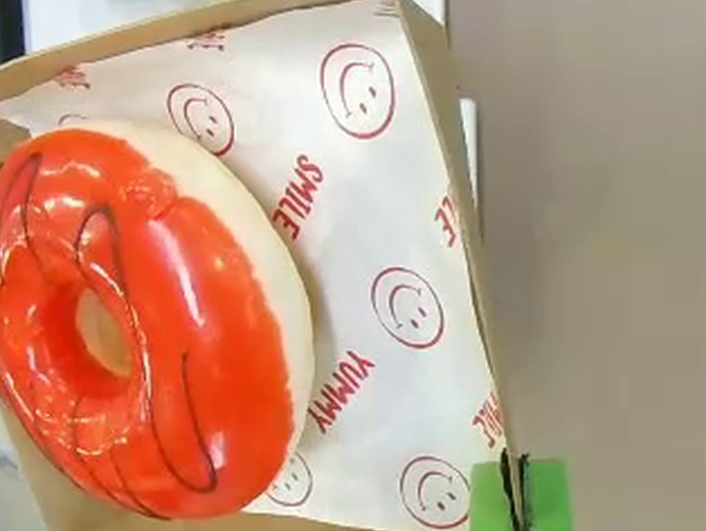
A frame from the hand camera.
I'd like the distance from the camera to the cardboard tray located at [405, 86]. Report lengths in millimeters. roughly 141 mm
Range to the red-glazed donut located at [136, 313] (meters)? roughly 0.152 m
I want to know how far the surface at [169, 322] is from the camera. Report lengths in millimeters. roughly 148 mm
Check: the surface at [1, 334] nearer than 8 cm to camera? no
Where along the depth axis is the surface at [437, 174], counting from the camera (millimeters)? roughly 144 mm
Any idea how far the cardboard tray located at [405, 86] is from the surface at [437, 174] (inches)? roughly 0.7 in
